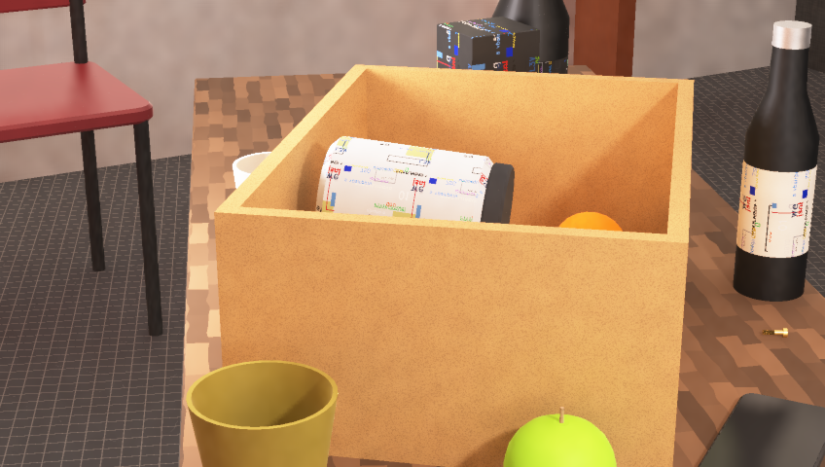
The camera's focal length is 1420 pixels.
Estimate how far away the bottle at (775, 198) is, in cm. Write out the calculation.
Physical size ≈ 23.6 cm
Edge pixels: (766, 301), (793, 21)
Apparent size = √((793 - 766)² + (301 - 21)²) = 281 px
Distance = focal length × physical size / apparent size = 1420 × 23.6 / 281 = 119.3 cm
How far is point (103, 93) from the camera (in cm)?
269.9
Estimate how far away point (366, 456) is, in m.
0.956
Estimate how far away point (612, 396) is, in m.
0.906
